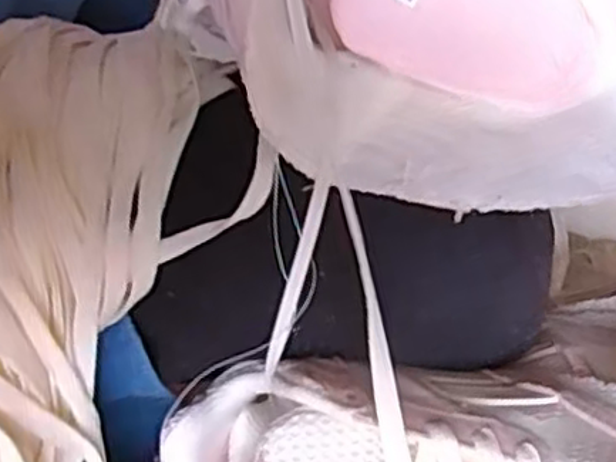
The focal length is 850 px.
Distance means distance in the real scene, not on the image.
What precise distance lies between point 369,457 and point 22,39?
0.21 metres

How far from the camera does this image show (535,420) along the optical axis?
0.30 metres

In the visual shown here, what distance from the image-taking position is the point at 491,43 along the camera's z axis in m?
0.34

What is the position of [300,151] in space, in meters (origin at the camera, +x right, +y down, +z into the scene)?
(-0.002, -0.032, 0.341)

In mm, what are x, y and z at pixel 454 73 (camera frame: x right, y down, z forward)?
(61, -66, 343)

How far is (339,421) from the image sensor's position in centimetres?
29.9

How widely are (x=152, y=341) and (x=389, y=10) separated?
0.16 meters

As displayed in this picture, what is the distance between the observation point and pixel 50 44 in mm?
356

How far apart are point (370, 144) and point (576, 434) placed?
13.8 cm

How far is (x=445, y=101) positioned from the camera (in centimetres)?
34.6

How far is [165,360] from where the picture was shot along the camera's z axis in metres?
0.36

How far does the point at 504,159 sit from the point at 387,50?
6.9cm

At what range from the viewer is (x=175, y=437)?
347 millimetres

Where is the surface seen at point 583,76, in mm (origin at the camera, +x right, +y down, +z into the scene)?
(112, -63, 327)

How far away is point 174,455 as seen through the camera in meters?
0.35

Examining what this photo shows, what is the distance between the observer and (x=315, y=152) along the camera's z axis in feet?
1.13

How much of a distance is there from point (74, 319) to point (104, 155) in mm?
61
